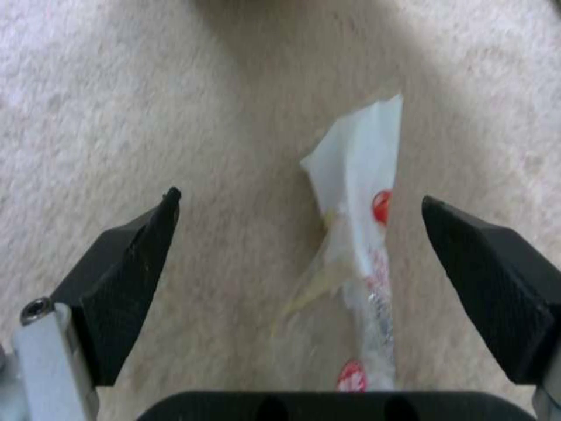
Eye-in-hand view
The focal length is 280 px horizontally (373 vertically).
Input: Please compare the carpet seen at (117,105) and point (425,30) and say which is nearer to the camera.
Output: The carpet seen at (117,105).
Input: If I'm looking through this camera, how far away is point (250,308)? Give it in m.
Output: 0.139 m.
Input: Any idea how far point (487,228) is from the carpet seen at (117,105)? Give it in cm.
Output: 19.4 cm.
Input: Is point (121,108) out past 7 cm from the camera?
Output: Yes.
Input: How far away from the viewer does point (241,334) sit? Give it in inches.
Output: 5.3 in.
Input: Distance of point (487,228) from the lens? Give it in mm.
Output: 91 mm.
